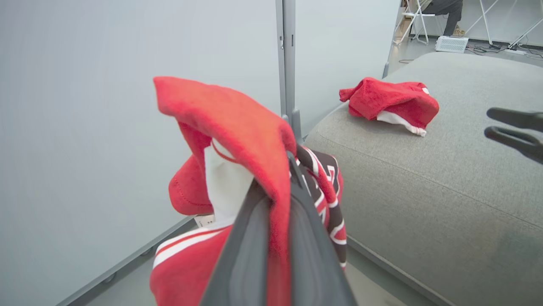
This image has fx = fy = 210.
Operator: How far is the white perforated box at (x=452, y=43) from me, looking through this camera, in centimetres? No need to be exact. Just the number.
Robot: 236
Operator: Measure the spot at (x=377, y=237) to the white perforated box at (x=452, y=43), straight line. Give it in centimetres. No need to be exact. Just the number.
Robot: 307
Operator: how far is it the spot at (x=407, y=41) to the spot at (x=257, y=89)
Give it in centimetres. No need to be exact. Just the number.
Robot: 343
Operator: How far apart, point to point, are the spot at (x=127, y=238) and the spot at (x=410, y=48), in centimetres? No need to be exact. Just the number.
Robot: 347
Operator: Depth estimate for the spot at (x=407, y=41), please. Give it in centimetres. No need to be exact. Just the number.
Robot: 301
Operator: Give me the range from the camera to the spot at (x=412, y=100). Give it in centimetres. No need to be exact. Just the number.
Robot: 37
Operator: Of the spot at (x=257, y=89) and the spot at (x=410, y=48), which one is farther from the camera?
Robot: spot at (x=410, y=48)
